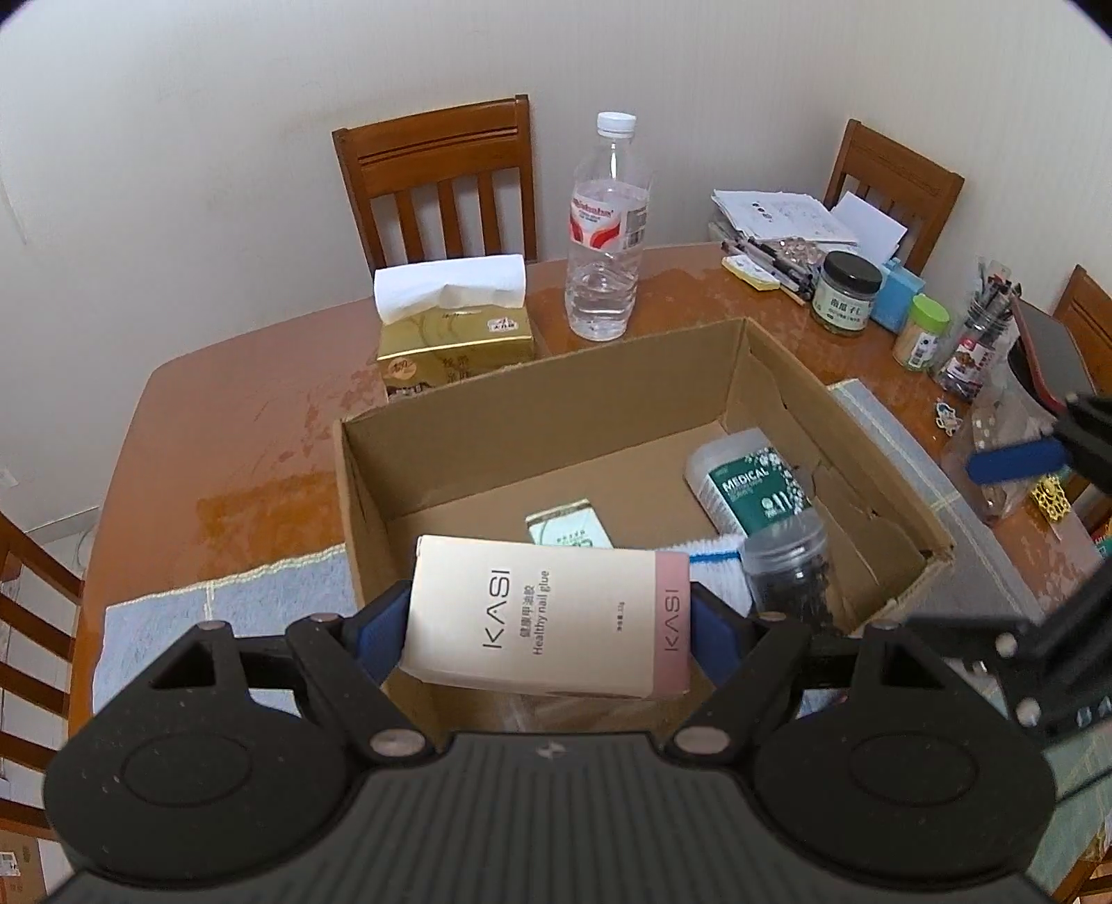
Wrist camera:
Relative to the camera, the nail glue box seen at x=500, y=616 sits at a depth of 13 cm.
In this image, the depth of the cardboard box seen at x=426, y=350 is roughly 41 cm.
The real-world width of the nail glue box seen at x=500, y=616 is close to 4 cm.
